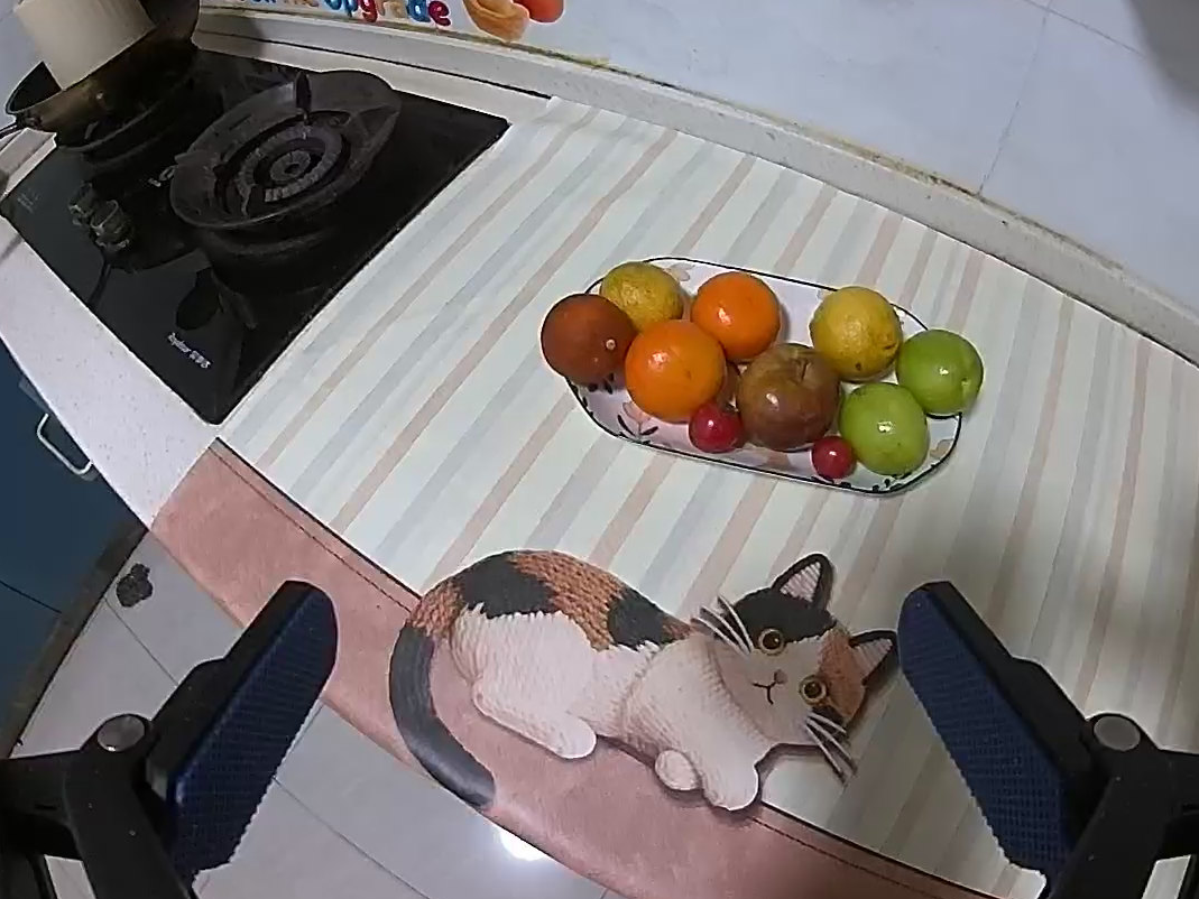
### The brown fruit located at 587,334 less wide than 24 mm?
A: Yes
B: No
B

### I need the width of the brown apple located at 786,395.
A: 120 mm
B: 229 mm
C: 63 mm
D: 33 mm
C

### how far away is the oval patterned plate from the camera in this shot
A: 768 mm
B: 450 mm
B

